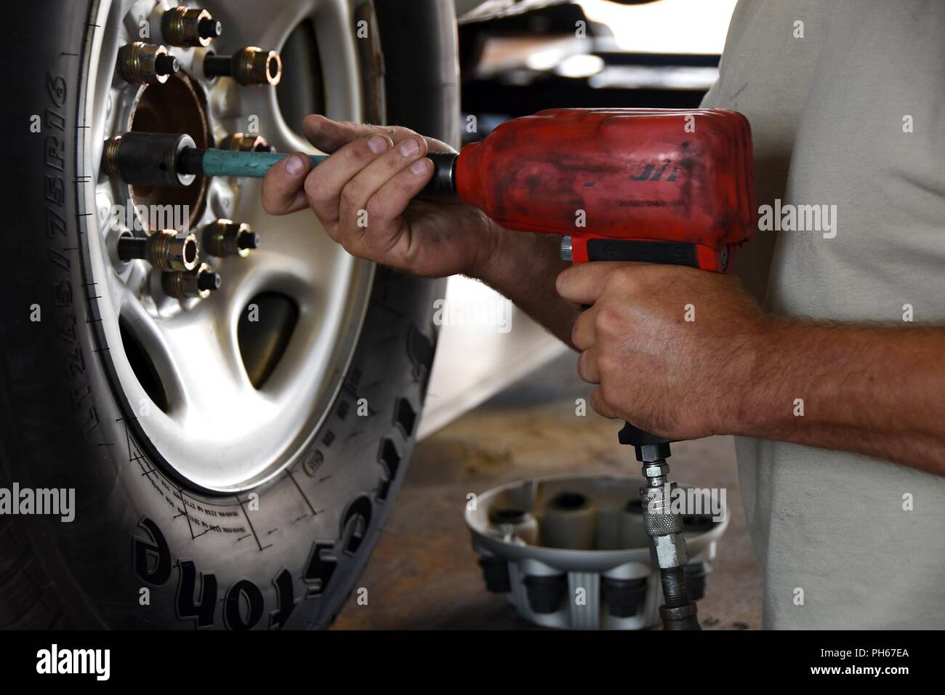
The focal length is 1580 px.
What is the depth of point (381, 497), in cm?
133.1
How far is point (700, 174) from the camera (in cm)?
93.0
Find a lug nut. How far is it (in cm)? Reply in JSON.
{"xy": [161, 250], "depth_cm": 106.6}
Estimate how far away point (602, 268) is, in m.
0.993
